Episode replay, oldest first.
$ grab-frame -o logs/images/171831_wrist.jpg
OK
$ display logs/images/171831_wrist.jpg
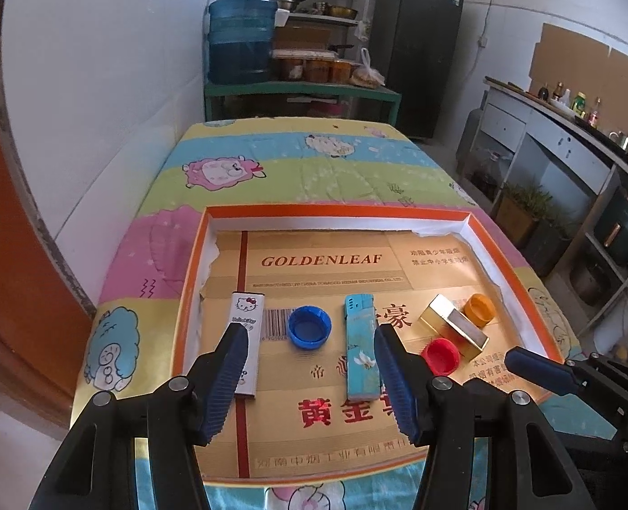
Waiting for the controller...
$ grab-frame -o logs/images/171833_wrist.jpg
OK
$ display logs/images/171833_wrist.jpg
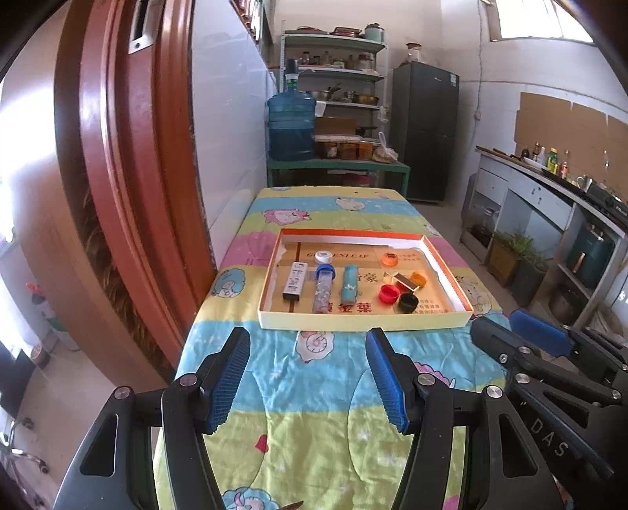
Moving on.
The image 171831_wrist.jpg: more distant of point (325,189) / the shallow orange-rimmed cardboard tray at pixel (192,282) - Point (325,189)
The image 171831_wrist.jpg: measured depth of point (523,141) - 993 mm
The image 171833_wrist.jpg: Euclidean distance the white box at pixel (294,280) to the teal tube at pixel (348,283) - 82 mm
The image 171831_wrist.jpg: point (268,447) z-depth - 137 mm
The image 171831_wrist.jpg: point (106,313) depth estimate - 186 mm
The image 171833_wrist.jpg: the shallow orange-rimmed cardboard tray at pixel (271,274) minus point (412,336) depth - 81 mm
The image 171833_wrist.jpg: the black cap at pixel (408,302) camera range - 338 mm
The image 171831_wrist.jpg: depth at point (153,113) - 350 mm
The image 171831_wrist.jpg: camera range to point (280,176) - 371 mm
